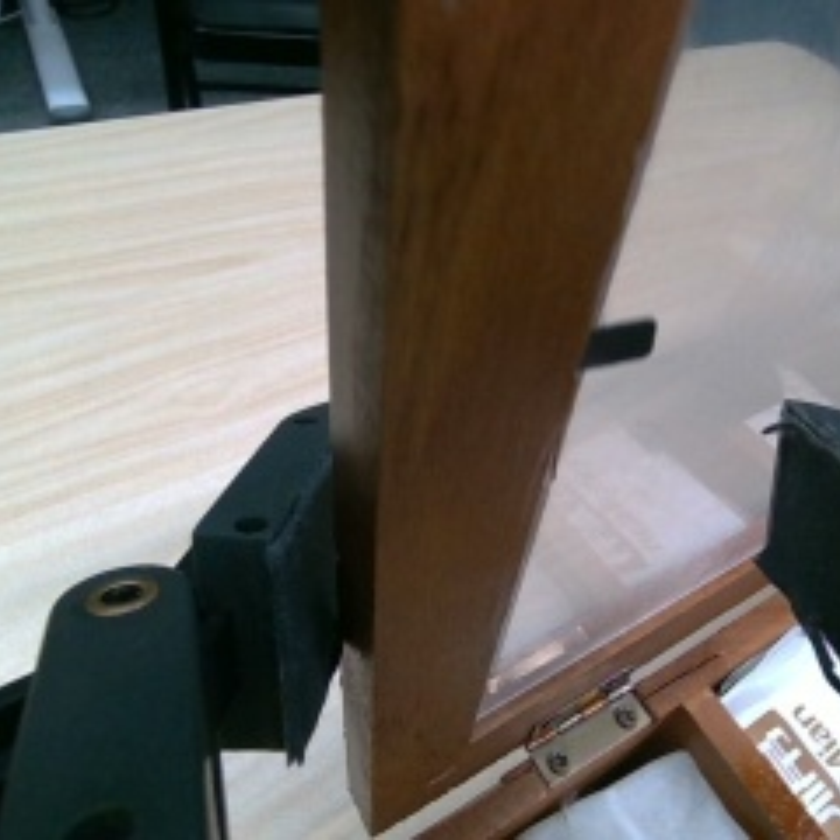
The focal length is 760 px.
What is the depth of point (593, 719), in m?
0.140
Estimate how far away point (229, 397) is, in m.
0.240
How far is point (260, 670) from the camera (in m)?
0.070
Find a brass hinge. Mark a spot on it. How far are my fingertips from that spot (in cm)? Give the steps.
Where the fingertips would meet: at (579, 463), depth ≈ 11.2 cm
Brass hinge: at (607, 715), depth ≈ 14.1 cm
Ahead = object depth - fingertip depth = 14.1 - 11.2 = 2.9 cm
Right of the fingertips ≈ 0.8 cm
Down from the fingertips ≈ 4.9 cm
Total distance = sqrt(ahead^2 + right^2 + down^2) = sqrt(2.9^2 + 0.8^2 + 4.9^2) = 5.7 cm
